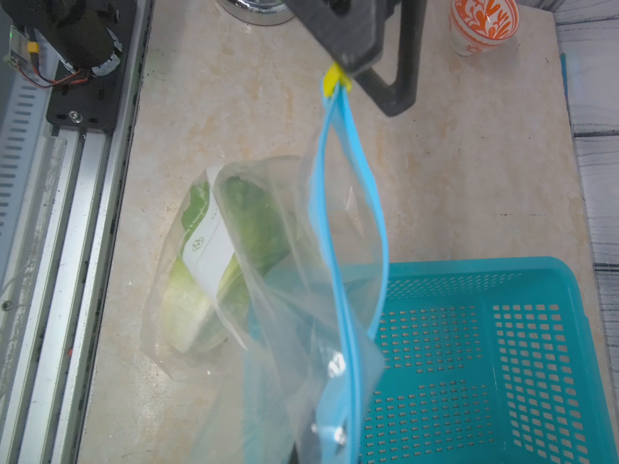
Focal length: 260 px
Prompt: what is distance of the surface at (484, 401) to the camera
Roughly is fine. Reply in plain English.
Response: The camera's distance to the surface at (484, 401) comes out to 311mm.

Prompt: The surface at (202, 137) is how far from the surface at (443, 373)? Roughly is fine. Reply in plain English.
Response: The real-world distance between the surface at (443, 373) and the surface at (202, 137) is approximately 432mm.

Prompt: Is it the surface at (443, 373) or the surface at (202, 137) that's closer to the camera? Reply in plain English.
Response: Weighing the surface at (443, 373) against the surface at (202, 137) for camera distance, the nearer is the surface at (443, 373).

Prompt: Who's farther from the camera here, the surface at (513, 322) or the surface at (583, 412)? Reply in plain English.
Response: Of the surface at (513, 322) and the surface at (583, 412), the one with the larger depth is the surface at (513, 322).

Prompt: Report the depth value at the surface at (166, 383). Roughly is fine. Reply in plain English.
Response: Relative to the camera, the surface at (166, 383) sits at a depth of 301mm.

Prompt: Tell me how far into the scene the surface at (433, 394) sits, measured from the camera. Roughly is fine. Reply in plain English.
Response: The distance from the camera to the surface at (433, 394) is 312mm.

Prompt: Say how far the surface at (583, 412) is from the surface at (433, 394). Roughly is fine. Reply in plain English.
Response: The surface at (433, 394) lies at a distance from the surface at (583, 412) of about 141mm.

